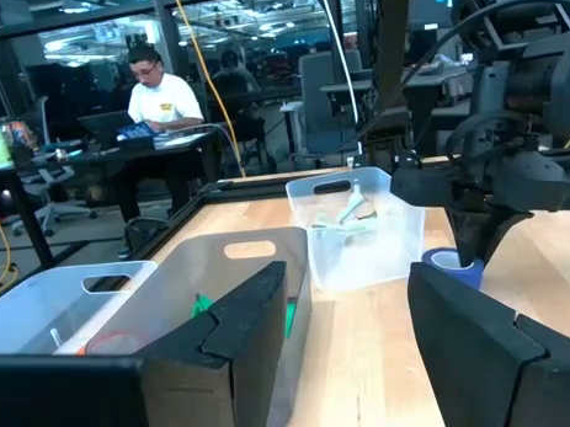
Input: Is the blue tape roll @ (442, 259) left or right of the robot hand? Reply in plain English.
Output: Compared with the jaws, the blue tape roll @ (442, 259) is off to the right.
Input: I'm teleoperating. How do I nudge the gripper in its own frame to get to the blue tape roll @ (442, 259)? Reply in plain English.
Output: In the end effector's own frame, reaching the blue tape roll @ (442, 259) takes a move of 133 millimetres right, 144 millimetres down and 294 millimetres forward.
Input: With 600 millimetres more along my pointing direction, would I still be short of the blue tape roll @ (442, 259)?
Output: No
